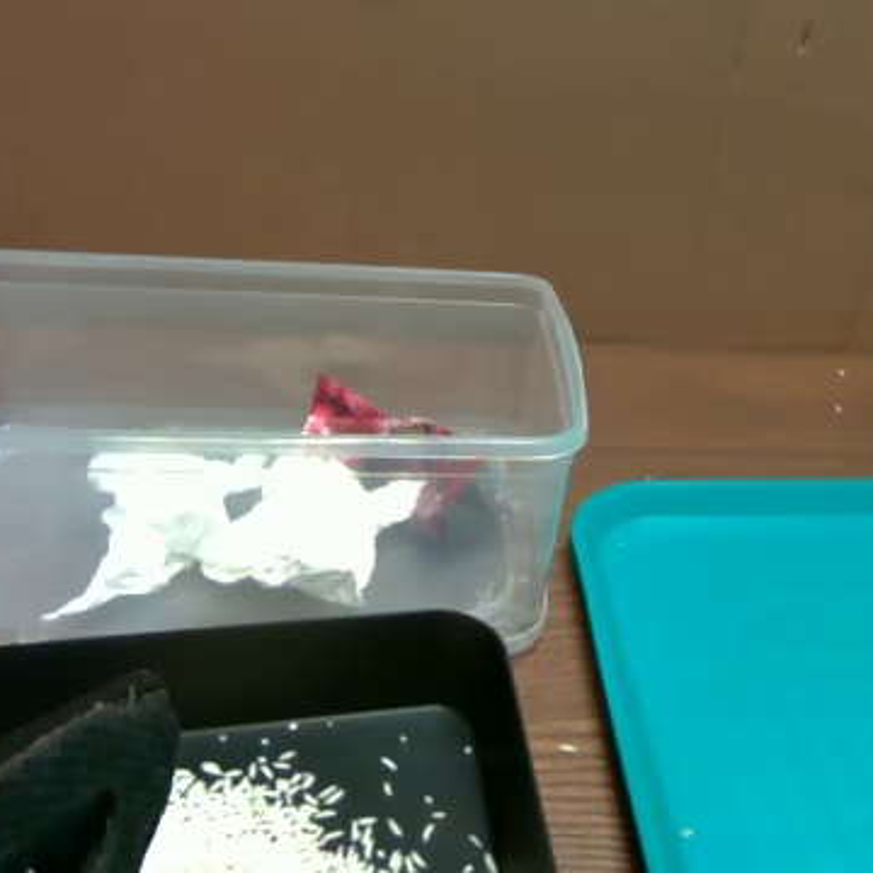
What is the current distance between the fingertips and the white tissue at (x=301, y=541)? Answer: around 226 mm
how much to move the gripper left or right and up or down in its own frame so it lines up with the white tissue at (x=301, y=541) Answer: left 96 mm / down 95 mm
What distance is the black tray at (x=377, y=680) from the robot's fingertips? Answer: around 212 mm
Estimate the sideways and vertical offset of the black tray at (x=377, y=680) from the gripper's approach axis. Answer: left 65 mm / down 135 mm
